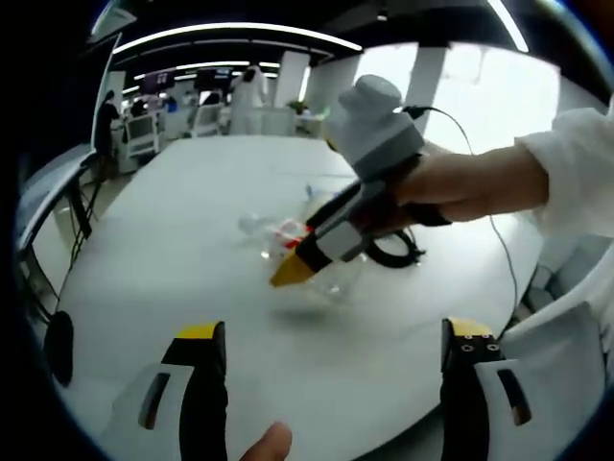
### Can you tell if point x=421, y=96 is more than 1 metre away from the camera? Format: JSON
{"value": true}

### Can you measure point x=194, y=122 to point x=365, y=351, in m? Format: JSON
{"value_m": 2.73}

### What's the camera's distance to point x=454, y=135, in m? Format: JSON
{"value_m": 2.06}

### How far is point x=454, y=135 away from point x=421, y=96, in m? Format: JSON
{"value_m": 0.86}

### Nearer to camera: point x=194, y=122, or point x=397, y=364? Format: JSON
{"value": "point x=397, y=364"}

### How far away from the viewer does point x=365, y=351 sit, in m? Format: JSON
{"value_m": 0.18}

### Between point x=474, y=133 and point x=183, y=114, how much farther out is the latter, in m? Format: JSON
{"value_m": 1.16}

### Now find how far point x=397, y=364 is from point x=183, y=114. Answer in m. Format: JSON
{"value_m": 4.98}

